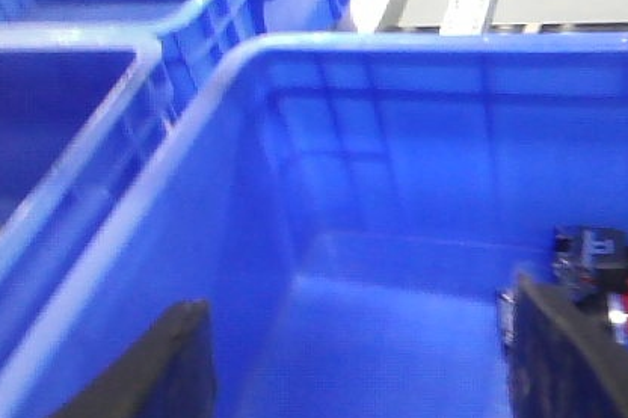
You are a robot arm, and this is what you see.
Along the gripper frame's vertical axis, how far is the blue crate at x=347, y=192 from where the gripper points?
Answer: down: 131 mm
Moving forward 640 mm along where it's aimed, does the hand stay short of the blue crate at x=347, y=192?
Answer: no
